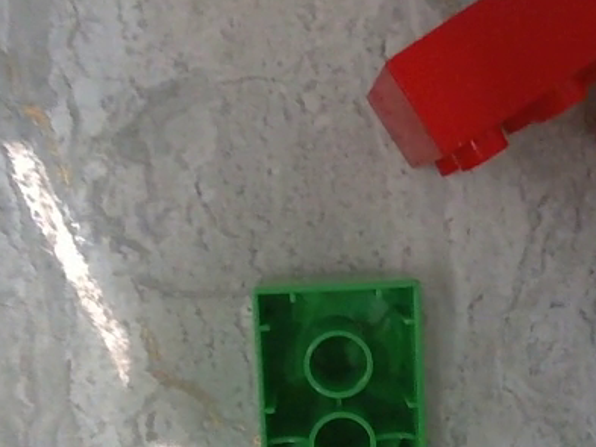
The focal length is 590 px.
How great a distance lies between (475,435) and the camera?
13.4 centimetres

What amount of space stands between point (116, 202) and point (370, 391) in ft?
0.23

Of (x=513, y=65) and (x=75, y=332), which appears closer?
(x=513, y=65)

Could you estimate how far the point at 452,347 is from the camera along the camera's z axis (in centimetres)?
13.3

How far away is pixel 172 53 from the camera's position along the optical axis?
13.3 cm

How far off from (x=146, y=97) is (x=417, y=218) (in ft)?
0.22

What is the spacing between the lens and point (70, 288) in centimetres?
13.4

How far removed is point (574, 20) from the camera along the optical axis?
0.10m

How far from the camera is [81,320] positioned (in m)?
0.13

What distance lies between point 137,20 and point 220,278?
60 millimetres

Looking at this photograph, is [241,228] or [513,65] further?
[241,228]

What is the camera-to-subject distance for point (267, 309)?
0.13 m

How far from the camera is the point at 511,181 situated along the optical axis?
0.13 m

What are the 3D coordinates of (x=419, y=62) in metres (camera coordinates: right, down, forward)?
(0.020, -0.027, 0.102)

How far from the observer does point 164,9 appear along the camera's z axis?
133mm

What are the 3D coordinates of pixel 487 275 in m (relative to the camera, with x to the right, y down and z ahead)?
(0.042, 0.012, 0.133)

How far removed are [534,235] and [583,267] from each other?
0.043ft

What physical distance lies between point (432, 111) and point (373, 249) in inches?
1.58

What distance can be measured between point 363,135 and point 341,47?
0.78 inches

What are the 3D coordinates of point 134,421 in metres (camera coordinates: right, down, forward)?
(-0.038, 0.047, 0.135)

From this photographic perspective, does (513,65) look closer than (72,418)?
Yes
